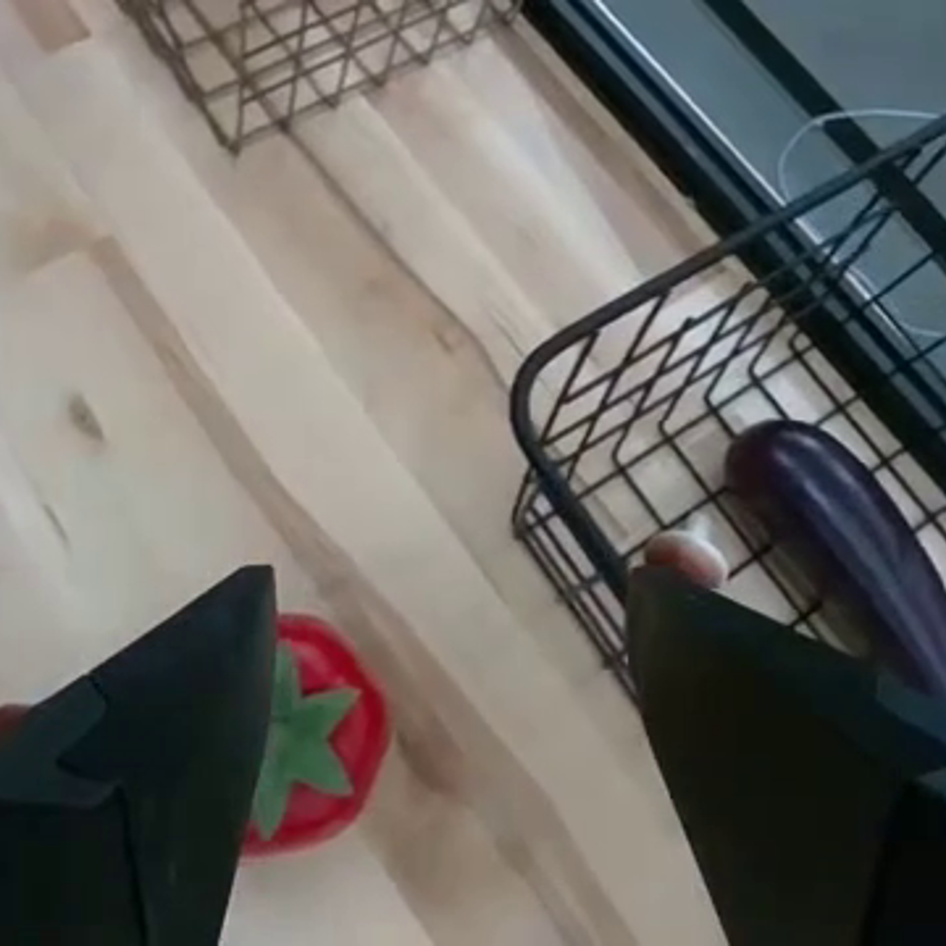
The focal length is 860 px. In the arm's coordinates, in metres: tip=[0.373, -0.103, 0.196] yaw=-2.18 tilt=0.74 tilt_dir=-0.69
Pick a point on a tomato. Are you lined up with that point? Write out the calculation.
Tomato: pixel (306, 742)
Going straight down, the gripper lands at: (391, 723)
Gap right in the image ≈ -0.024 m
Gap up in the image ≈ -0.007 m
Image right, in the arm's axes = (cos(yaw), sin(yaw)) = (cos(-2.18), sin(-2.18)) = (-0.572, -0.820)
Image up, in the arm's axes = (-sin(yaw), cos(yaw)) = (0.820, -0.572)
Move = gap right × image right + gap up × image up = -0.024 × (-0.572, -0.820) + (-0.007) × (0.820, -0.572) = (0.008, 0.024) m
New position = tip + move = (0.373, -0.103) + (0.008, 0.024) = (0.381, -0.079) m
Length of the move = √(0.008² + 0.024²) = 0.025 m
Lined up (within 0.02 m)? 0.025 ≥ 0.02, so no
